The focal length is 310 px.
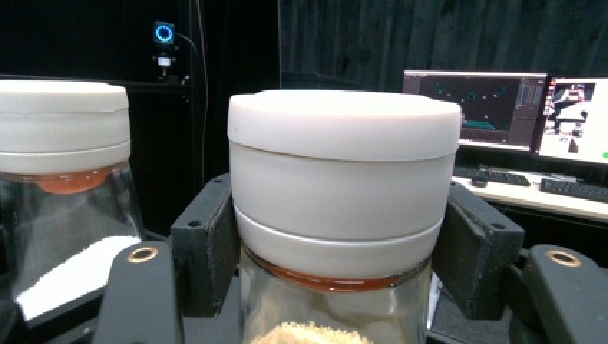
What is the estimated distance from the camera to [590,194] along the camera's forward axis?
123.7 cm

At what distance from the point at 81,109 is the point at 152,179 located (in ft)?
4.005

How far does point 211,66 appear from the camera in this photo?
1.204 metres

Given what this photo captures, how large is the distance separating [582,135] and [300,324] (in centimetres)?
186.4

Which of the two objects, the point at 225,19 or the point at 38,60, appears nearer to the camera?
the point at 38,60

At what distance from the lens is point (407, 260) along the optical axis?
0.232ft

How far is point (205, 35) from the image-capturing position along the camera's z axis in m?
1.178

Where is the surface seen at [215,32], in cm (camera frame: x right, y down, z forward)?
(-33.1, -52.6, 116.9)

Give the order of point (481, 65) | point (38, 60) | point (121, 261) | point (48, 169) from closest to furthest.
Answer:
point (121, 261)
point (48, 169)
point (38, 60)
point (481, 65)

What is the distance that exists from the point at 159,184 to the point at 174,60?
0.485 metres

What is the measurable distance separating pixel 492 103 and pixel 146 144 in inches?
64.77

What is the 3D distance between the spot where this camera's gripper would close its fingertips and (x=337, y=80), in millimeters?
1743

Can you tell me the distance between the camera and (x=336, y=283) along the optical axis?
2.71 inches

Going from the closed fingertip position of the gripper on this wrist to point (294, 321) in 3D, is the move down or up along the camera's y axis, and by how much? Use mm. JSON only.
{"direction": "down", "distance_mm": 29}

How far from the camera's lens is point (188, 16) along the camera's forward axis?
115.2cm

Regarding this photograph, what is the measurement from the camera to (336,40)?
7.035 ft

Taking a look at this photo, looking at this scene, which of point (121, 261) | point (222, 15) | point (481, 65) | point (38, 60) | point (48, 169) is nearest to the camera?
point (121, 261)

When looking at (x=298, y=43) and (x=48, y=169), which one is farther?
(x=298, y=43)

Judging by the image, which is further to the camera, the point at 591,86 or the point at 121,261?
the point at 591,86

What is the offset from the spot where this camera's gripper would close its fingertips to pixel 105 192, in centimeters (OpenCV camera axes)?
(-9.5, 0.3, 2.3)

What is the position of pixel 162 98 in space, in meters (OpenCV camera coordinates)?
(-0.539, -0.282, 1.187)

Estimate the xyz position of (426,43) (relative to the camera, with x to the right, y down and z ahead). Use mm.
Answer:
(748, -783, 1893)

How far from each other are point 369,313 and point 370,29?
7.292 ft

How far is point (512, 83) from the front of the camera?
5.091 ft

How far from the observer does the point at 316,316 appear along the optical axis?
0.072 metres

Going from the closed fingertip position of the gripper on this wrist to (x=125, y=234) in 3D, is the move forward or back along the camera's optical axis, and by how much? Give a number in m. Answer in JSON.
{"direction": "forward", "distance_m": 0.034}

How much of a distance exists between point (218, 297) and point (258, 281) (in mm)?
10
